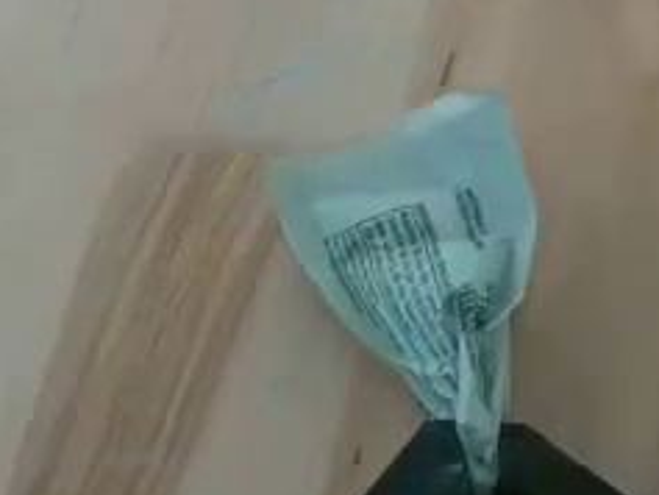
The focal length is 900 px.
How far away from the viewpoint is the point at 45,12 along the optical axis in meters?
0.158

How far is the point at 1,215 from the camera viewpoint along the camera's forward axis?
0.143 meters

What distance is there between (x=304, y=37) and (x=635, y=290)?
6.5 centimetres

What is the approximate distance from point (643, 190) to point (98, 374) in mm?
80

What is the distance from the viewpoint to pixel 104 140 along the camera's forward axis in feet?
0.475

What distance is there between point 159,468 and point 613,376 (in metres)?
0.061

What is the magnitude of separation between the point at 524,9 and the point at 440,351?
5.9 centimetres

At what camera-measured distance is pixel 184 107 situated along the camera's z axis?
144mm

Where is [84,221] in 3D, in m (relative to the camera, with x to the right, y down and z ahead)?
(-0.037, -0.004, 0.139)

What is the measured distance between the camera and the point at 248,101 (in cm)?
14.2

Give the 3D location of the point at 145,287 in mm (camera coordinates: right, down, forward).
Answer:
(-26, 6, 132)

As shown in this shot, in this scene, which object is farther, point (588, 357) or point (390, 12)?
point (390, 12)

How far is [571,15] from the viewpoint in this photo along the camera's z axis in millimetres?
136

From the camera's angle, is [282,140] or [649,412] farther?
[282,140]

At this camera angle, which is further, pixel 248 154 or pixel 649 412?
pixel 248 154

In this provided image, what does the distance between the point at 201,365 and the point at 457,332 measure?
0.037m

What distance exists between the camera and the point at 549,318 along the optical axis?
0.386ft

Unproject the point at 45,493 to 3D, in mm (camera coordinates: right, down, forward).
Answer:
(-38, 33, 123)

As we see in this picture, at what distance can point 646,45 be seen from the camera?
0.131 meters

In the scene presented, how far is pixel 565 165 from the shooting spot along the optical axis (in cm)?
12.6
